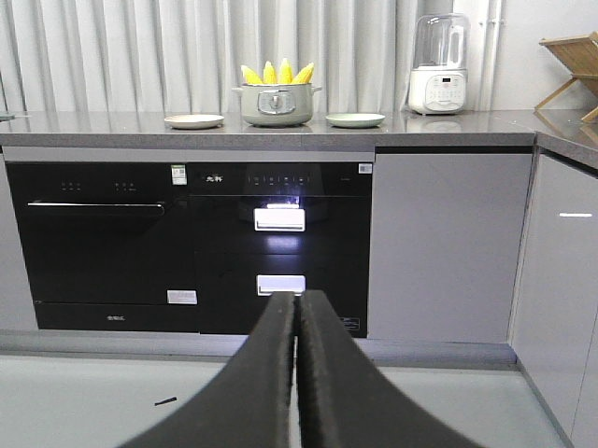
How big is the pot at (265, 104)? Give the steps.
Actual span ≈ 23.5 cm
Edges: (241, 105), (312, 104)
Span in the image = √((312 - 241)² + (105 - 104)²) = 71 px
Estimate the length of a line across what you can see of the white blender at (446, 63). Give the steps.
Actual span ≈ 21.0 cm
Edges: (414, 62), (465, 65)
Span in the image = √((465 - 414)² + (65 - 62)²) = 51 px
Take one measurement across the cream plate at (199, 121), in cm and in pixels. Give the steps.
Actual span ≈ 18.4 cm
Edges: (164, 121), (221, 121)
Span in the image = 221 - 164 = 57 px
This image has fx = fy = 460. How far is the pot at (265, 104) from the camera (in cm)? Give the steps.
Distance = focal length · actual span / span in the image = 460 · 23.5 / 71 = 152.3 cm
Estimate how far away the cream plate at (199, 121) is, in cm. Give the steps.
Distance = focal length · actual span / span in the image = 460 · 18.4 / 57 = 148.5 cm
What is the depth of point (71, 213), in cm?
152.8
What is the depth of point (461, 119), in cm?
165.5
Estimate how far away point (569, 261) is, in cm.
117.1
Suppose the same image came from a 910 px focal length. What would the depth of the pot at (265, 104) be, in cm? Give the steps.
Distance = focal length · actual span / span in the image = 910 · 23.5 / 71 = 301.2 cm
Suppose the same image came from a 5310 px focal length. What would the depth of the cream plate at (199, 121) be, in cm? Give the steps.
Distance = focal length · actual span / span in the image = 5310 · 18.4 / 57 = 1714.1 cm
